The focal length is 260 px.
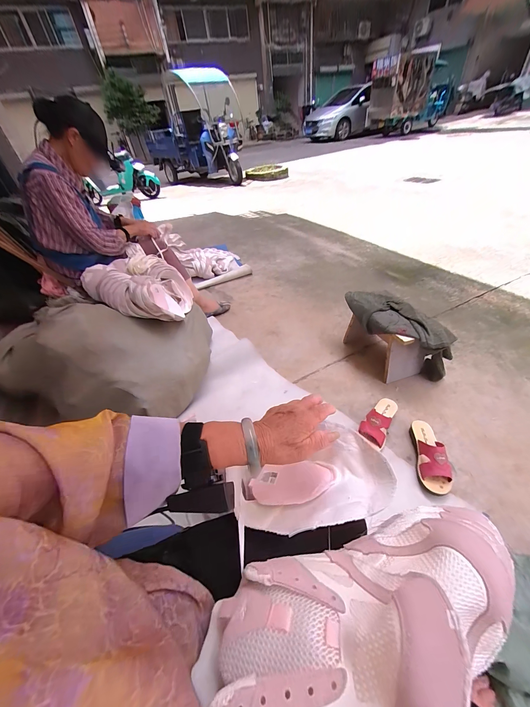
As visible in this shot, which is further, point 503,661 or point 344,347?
point 344,347

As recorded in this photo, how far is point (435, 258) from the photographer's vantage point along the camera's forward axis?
197.1cm

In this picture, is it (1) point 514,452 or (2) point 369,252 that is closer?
(1) point 514,452

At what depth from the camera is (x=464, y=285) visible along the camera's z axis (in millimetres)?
1595

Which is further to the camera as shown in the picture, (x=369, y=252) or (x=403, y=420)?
(x=369, y=252)

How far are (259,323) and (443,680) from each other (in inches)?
52.41

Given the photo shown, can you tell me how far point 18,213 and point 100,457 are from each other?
1.60 meters

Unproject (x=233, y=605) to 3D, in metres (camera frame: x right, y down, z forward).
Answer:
(-0.030, 0.245, 0.256)

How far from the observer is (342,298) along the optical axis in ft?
4.94

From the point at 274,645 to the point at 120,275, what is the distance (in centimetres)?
115.9

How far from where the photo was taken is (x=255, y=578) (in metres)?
0.26

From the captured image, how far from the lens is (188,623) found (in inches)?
10.35

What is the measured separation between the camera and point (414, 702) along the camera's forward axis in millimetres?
158

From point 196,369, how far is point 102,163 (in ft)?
3.16

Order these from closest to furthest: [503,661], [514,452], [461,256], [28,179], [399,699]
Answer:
1. [399,699]
2. [503,661]
3. [514,452]
4. [28,179]
5. [461,256]

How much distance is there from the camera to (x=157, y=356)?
92.7 centimetres

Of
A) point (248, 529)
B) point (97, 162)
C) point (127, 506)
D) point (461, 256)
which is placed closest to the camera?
point (127, 506)

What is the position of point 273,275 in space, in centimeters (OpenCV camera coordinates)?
(5.9, -56.2, 189.7)

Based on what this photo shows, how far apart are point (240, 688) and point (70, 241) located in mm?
1365

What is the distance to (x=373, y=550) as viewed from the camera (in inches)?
11.39

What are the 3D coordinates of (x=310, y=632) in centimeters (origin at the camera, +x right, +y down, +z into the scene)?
(3.7, 22.5, 21.3)

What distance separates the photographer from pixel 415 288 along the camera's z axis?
5.344ft

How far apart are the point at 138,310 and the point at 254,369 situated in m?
0.51
